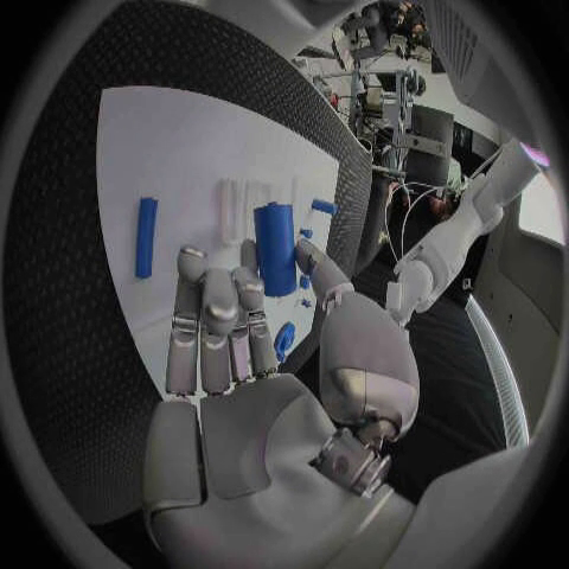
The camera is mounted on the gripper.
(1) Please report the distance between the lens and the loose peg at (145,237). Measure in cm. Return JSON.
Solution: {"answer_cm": 9.2}
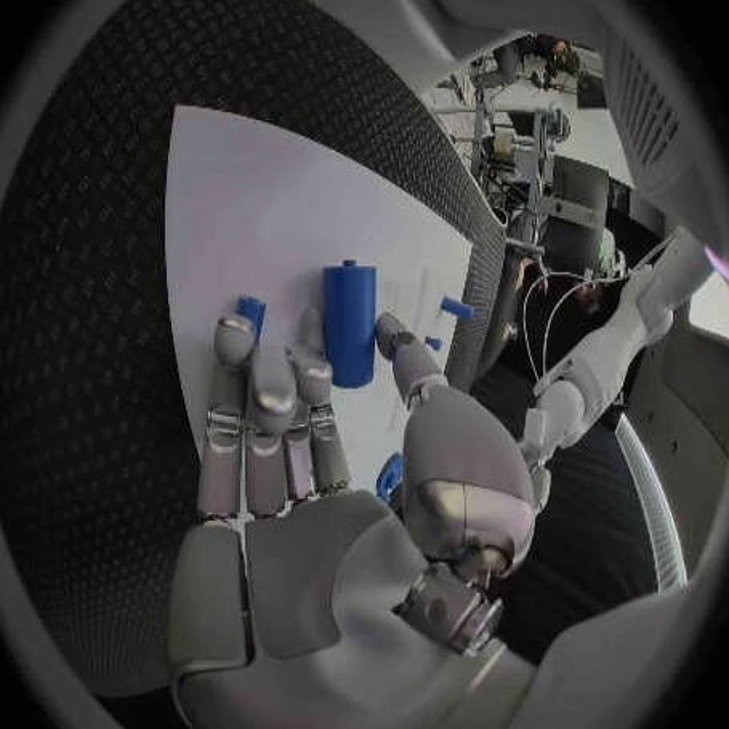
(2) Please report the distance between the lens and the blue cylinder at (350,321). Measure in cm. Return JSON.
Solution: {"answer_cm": 12.9}
